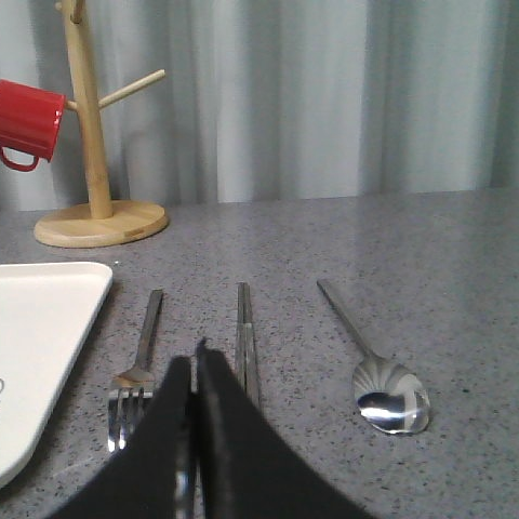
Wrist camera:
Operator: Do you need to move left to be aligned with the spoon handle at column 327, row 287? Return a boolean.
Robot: False
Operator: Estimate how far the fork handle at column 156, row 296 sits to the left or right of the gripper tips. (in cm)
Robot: Left by 3.0 cm.
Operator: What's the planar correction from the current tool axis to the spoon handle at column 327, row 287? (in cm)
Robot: Right by 10.2 cm, down by 10.3 cm.
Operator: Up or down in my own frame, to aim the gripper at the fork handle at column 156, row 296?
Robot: Down.
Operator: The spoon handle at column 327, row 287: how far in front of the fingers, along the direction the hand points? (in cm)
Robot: 27.8 cm.
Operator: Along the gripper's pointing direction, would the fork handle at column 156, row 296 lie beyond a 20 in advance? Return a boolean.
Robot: False
